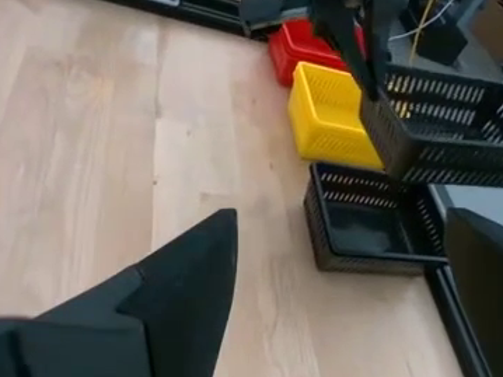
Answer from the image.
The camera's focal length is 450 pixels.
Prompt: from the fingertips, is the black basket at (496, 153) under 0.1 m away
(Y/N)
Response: N

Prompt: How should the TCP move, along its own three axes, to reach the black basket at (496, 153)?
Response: right: 0.144 m, down: 0.073 m, forward: 0.235 m

